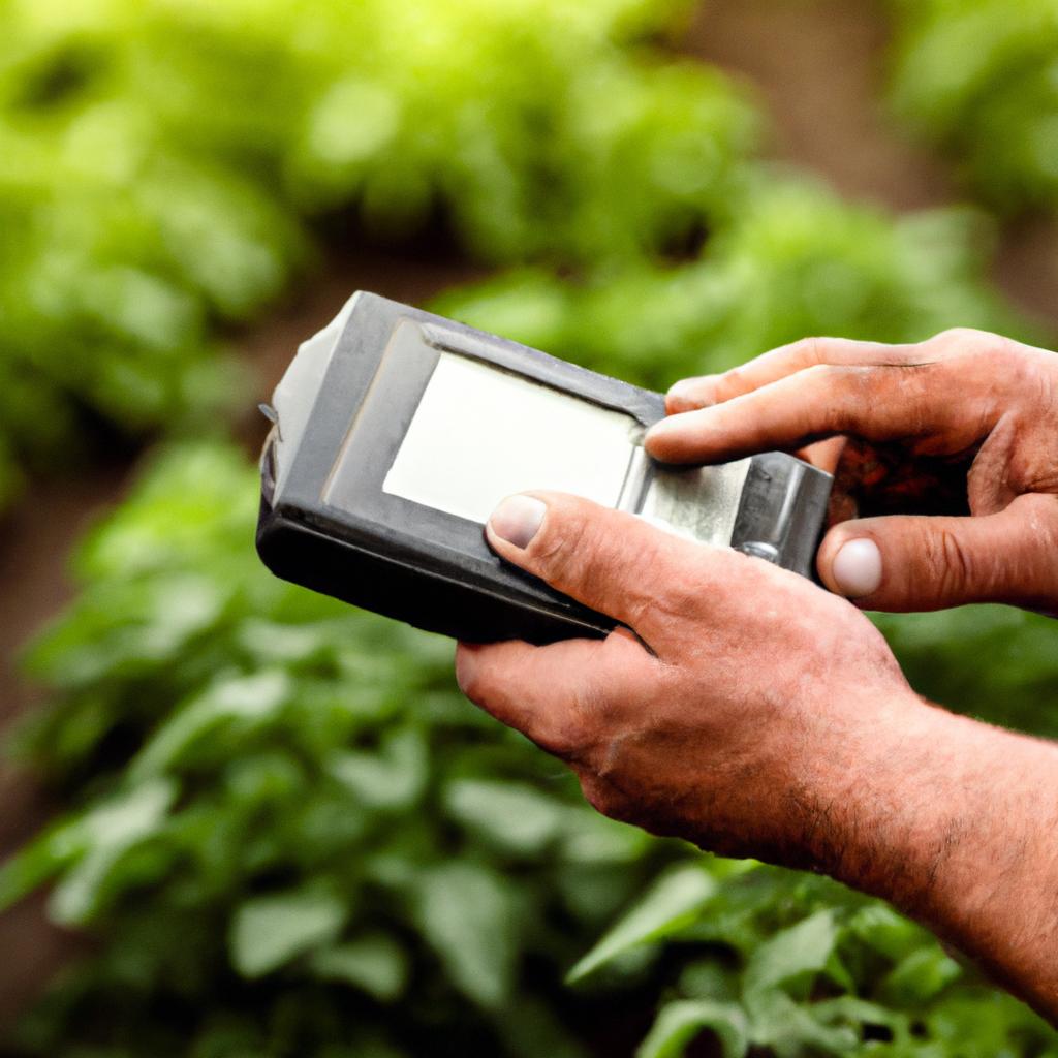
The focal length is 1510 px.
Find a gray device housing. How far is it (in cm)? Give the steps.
Position in the image: (443, 546)
Endpoints: (261, 457), (820, 529)
Apparent span = √((820 - 261)² + (529 - 457)²) = 564 px
Physical span ≈ 17.4 cm
Depth = focal length × physical span / apparent span = 1510 × 17.4 / 564 = 46.6 cm
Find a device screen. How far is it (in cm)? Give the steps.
Position in the image: (504, 441)
Endpoints: (403, 441), (631, 443)
Apparent span = √((631 - 403)² + (443 - 441)²) = 228 px
Physical span ≈ 7.2 cm
Depth = focal length × physical span / apparent span = 1510 × 7.2 / 228 = 47.7 cm
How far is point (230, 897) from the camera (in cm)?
68.6
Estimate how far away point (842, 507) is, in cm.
51.6
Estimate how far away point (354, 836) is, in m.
0.66
